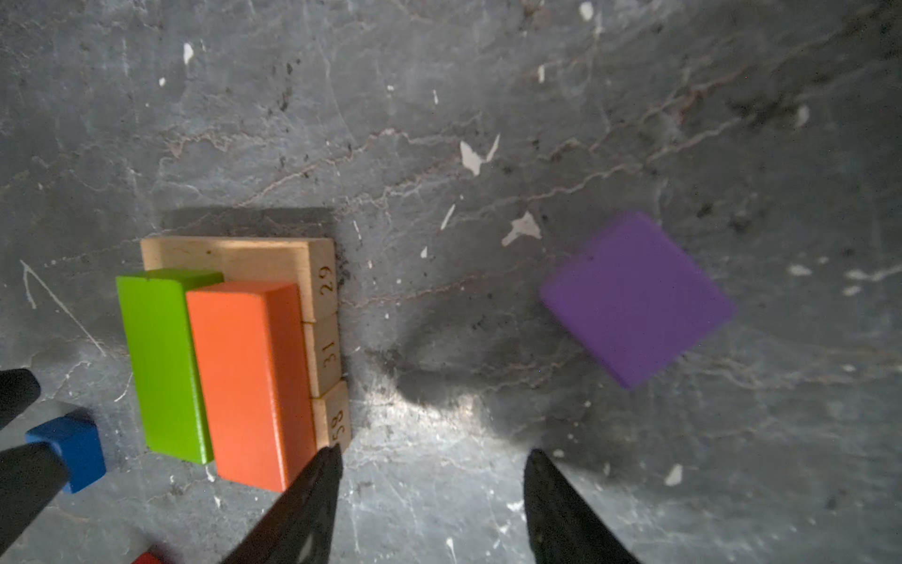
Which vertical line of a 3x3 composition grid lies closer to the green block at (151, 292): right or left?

left

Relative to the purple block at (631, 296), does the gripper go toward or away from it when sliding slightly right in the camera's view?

toward

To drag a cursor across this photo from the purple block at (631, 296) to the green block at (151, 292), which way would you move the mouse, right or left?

left

